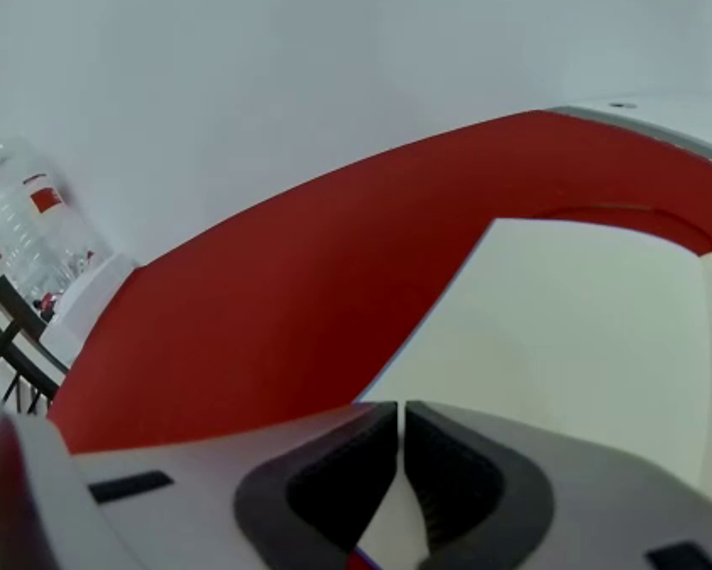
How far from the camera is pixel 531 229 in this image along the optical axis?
0.522 feet

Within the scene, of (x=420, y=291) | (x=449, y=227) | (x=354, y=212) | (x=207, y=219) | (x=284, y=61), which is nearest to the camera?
(x=420, y=291)

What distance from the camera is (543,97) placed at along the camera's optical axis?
0.376 meters

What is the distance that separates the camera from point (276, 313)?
0.740ft

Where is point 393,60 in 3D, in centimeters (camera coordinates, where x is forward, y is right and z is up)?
(37.2, 5.4, 41.4)

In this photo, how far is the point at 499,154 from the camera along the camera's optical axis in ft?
0.928

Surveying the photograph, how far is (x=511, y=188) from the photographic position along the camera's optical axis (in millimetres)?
214

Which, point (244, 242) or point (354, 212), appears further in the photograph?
point (244, 242)

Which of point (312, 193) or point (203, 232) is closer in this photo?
point (312, 193)

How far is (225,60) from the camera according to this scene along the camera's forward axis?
371 millimetres

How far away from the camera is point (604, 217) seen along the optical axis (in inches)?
5.34

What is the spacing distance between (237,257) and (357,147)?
316 millimetres

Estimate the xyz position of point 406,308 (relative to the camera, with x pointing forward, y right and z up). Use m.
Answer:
(0.166, 0.033, -0.016)

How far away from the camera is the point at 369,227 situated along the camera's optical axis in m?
0.269

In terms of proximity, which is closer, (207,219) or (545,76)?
(545,76)

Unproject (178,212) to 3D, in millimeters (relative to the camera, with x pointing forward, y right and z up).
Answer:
(559, -435, 170)

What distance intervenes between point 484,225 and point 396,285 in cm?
9.1

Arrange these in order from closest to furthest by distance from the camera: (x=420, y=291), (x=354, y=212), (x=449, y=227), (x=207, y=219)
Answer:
1. (x=420, y=291)
2. (x=449, y=227)
3. (x=354, y=212)
4. (x=207, y=219)

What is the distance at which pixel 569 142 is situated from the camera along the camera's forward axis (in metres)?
0.240

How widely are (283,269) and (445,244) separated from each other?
0.577 feet

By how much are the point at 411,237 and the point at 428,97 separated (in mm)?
382

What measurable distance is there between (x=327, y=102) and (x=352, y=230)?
327mm

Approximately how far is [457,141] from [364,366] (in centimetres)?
41.7
